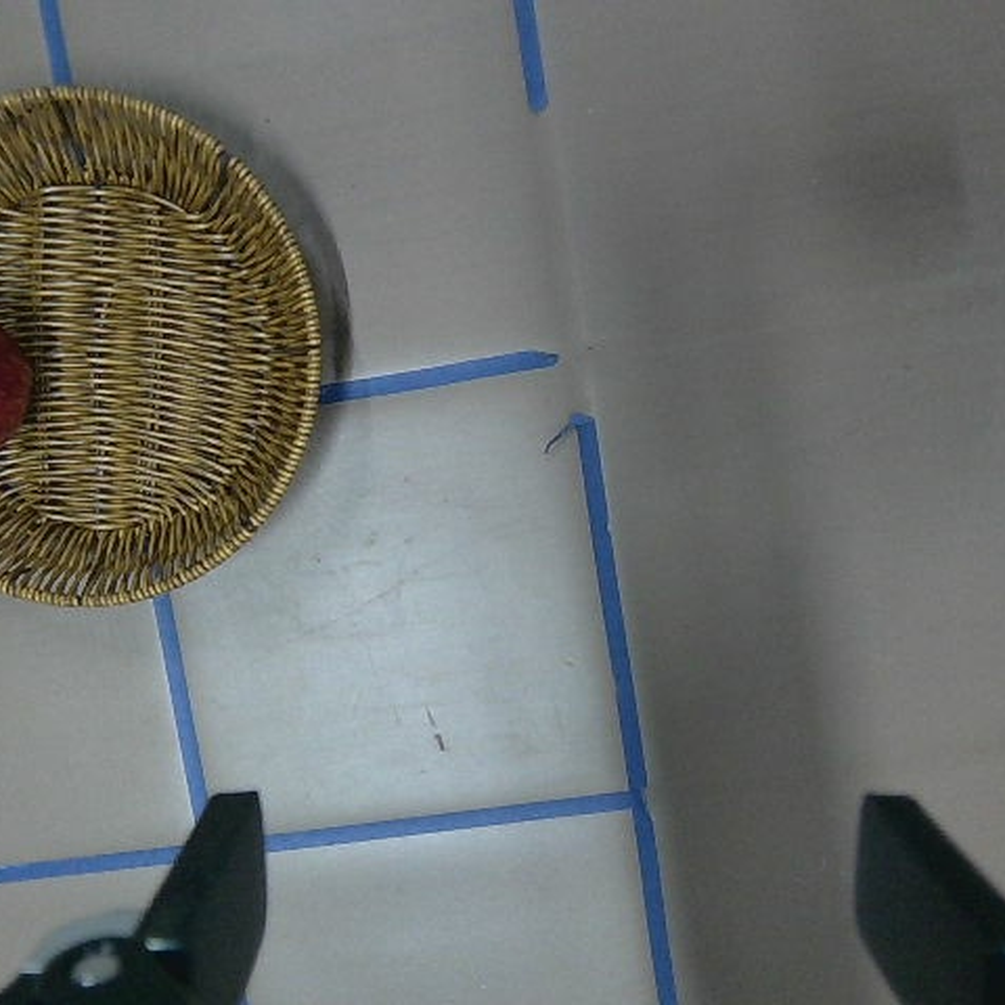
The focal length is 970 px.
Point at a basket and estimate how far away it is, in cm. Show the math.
Location: (80, 214)
Endpoints: (73, 88), (73, 606)
Size in the image = 606 - 88 = 518 px
Real size: about 25.0 cm
Depth = focal length * real size / size in the image = 970 * 25.0 / 518 = 46.8 cm
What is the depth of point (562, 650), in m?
0.510
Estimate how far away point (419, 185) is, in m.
0.492
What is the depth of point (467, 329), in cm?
49.8
